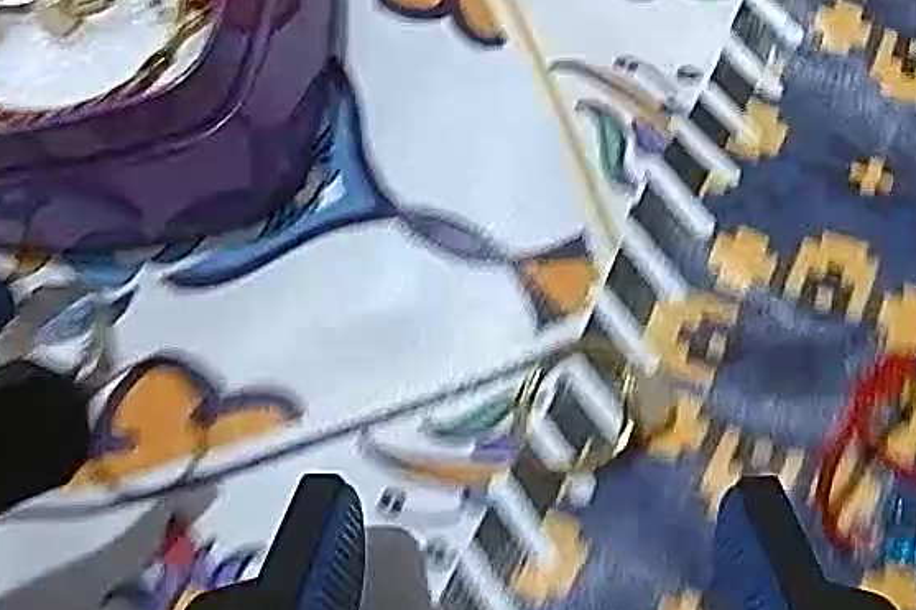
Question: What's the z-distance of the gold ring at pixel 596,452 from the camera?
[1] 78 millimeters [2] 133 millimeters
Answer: [2] 133 millimeters

